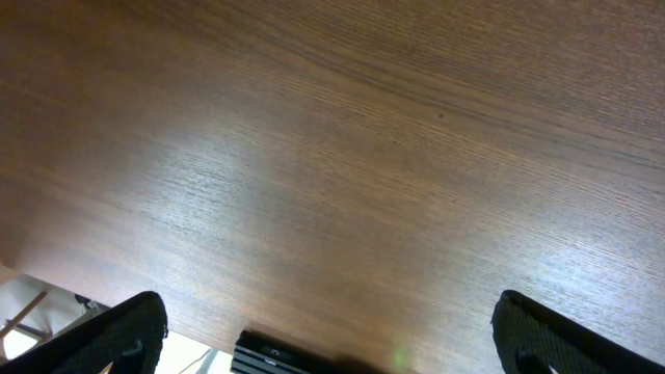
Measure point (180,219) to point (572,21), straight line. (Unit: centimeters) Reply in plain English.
The direct distance between point (180,219) and point (572,21) works out to 36.5 cm.
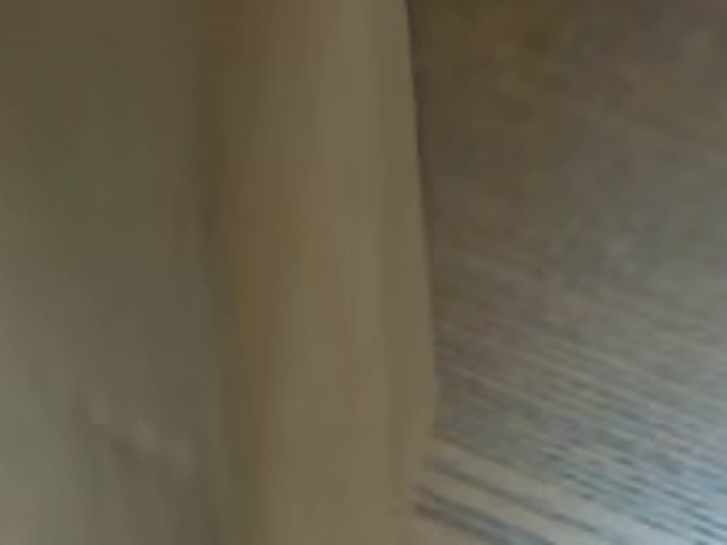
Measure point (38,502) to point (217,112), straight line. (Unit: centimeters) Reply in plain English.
The direct distance between point (38,502) and point (217,112) works out to 9.7 cm.
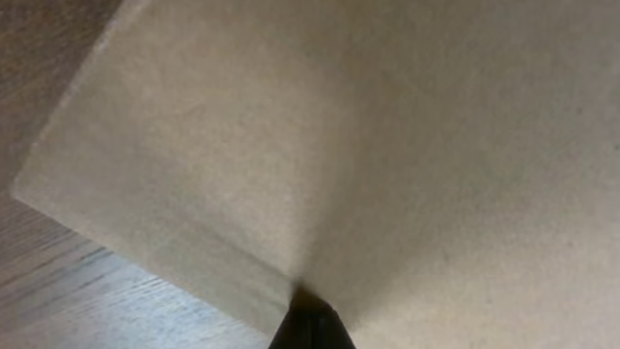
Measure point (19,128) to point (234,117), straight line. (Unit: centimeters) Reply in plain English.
The direct distance between point (19,128) and point (234,117) works out to 8.9 cm.
